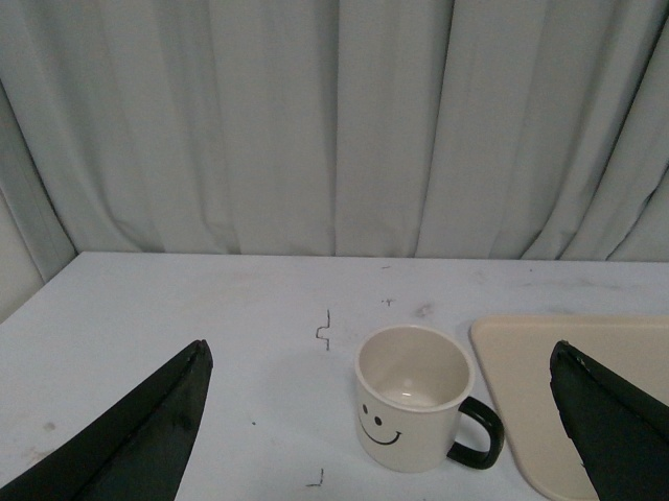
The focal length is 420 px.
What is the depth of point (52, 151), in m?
0.533
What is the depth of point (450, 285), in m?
0.571
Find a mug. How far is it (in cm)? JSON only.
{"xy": [414, 373], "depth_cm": 39.6}
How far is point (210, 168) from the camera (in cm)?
54.8
